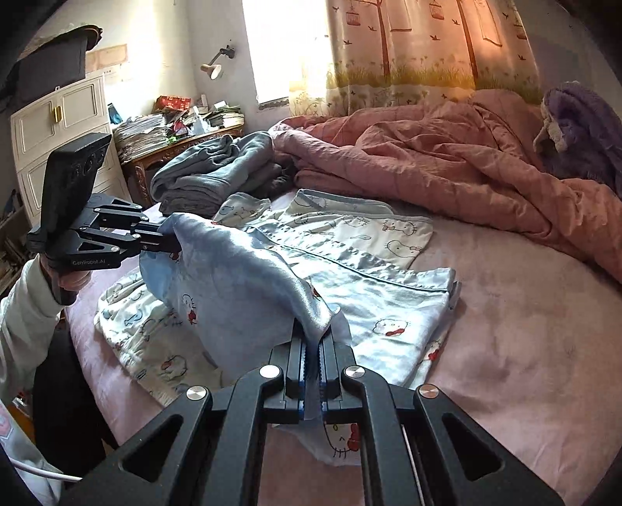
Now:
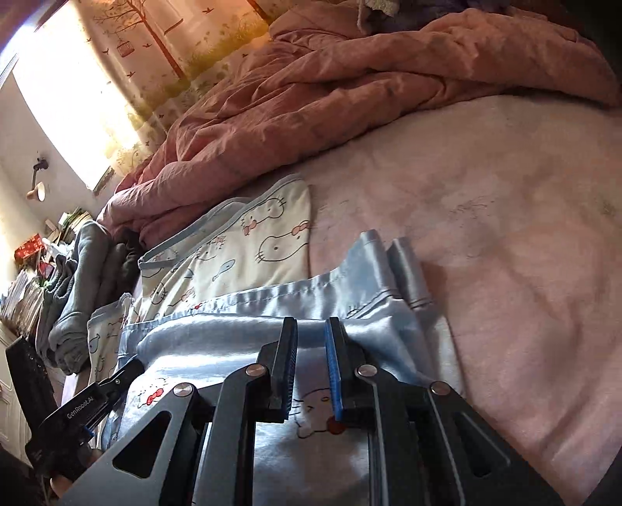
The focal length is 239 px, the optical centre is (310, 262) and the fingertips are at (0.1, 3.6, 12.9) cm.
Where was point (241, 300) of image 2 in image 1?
[368, 256]
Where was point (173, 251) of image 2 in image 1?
[325, 203]
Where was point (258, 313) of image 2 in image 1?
[374, 267]
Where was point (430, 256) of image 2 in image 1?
[464, 298]
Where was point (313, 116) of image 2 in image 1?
[462, 193]
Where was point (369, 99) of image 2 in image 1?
[499, 207]
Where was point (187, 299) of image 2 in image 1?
[325, 235]
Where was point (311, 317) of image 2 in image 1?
[398, 280]
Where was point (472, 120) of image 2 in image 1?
[544, 260]
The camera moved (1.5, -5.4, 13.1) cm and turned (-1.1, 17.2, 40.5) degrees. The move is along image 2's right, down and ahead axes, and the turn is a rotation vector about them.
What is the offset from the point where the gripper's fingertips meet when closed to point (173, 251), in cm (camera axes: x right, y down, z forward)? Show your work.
In image 1: (325, 203)
Lens distortion: too large to triangulate
Depth ~ 29.2 cm
Right of the camera ~ -19.0 cm
Down from the camera ~ -1.5 cm
From the fingertips = (right, down, depth) - fingertips = (-19.0, -1.5, 29.2) - (0.1, 3.6, 12.9) = (-19.1, -5.1, 16.3) cm
Would closing now pinch that exact spot? no
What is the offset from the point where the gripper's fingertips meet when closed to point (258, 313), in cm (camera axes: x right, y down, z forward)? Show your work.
In image 1: (374, 267)
Lens distortion: small
With the camera's turn undone = (374, 267) rotated by (1.1, -17.2, -40.5) degrees = (293, 245)
Shift in y = 245 - 313 = -68 px
Pixels from centre = 245 - 262 = -17 px
Depth = (focal length * move down - pixels from centre * move ahead) / shift = (239 * (-5.4) - (-17) * 13.1) / (-68) = (-1290.6 - (-222.7)) / (-68) = -1067.9 / (-68) = 15.7 cm
Right of the camera = (x - centre x) * depth / focal length = (258 - 310) * 15.7 / 239 = -3.4 cm
Down from the camera = (y - centre y) * depth / focal length = (313 - 262) * 15.7 / 239 = 3.4 cm
From the fingertips = (right, down, depth) - fingertips = (-3.4, 3.4, 15.7) - (0.1, 3.6, 12.9) = (-3.5, -0.2, 2.8) cm
Would closing now pinch that exact spot? no
